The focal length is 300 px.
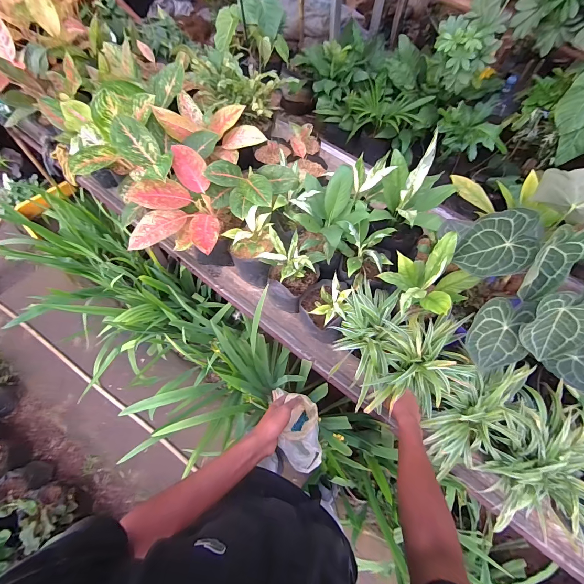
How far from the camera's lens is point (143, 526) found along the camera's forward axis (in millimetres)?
435

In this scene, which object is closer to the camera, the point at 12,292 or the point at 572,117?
the point at 572,117

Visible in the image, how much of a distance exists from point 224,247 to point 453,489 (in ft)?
3.244

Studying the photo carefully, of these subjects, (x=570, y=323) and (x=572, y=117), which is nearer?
(x=570, y=323)

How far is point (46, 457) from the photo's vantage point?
4.681 feet

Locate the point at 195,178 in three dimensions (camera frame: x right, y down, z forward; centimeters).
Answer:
(-28.2, -33.1, 88.7)

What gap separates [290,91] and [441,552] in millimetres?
2608

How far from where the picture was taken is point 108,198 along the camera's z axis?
1.276 metres

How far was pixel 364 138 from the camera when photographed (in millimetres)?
2036

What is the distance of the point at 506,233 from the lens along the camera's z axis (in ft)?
2.148

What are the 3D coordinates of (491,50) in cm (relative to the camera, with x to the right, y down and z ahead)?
(88.2, -107.0, 134.6)

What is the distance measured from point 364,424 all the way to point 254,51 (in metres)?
1.515

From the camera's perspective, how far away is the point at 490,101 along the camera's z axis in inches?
67.81

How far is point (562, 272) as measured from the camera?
624 mm

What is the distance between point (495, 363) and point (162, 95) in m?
1.247

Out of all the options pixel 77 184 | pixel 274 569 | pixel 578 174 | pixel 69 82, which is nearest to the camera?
pixel 274 569

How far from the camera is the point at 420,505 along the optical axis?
487 millimetres

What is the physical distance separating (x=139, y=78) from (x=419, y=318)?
1235 millimetres

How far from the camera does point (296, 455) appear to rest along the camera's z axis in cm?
59.9

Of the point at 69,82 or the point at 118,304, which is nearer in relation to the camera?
the point at 69,82

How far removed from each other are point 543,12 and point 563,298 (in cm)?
126.8

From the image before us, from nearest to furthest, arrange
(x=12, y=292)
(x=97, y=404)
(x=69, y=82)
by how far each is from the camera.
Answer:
(x=69, y=82) → (x=97, y=404) → (x=12, y=292)

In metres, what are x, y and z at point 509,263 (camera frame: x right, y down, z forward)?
(0.449, -0.058, 0.627)
